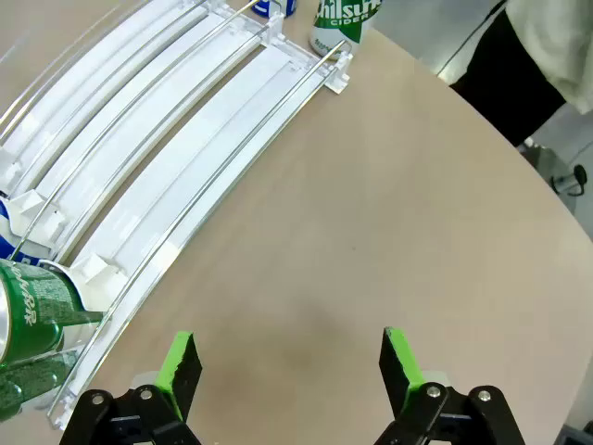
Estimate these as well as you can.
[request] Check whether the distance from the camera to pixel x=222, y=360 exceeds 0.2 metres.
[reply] Yep
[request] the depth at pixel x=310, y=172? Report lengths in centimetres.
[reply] 27.7 centimetres
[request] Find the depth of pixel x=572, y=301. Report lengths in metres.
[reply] 0.308 metres
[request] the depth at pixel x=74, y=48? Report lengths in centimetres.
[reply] 26.3 centimetres
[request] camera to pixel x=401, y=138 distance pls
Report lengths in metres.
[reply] 0.300 metres
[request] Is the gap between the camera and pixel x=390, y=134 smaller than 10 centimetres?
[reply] Nope
